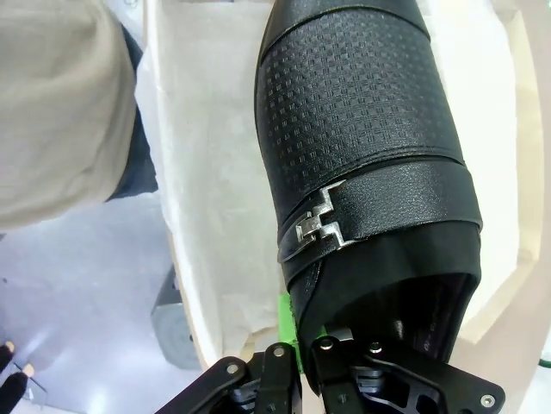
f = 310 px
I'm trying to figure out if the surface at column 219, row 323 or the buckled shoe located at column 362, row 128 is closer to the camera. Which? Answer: The buckled shoe located at column 362, row 128.
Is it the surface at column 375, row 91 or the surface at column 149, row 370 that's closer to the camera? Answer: The surface at column 375, row 91.
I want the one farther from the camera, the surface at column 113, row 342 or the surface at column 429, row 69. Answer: The surface at column 113, row 342.
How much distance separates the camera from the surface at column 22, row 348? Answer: 1435mm.
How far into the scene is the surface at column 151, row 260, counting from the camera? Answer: 1288mm.
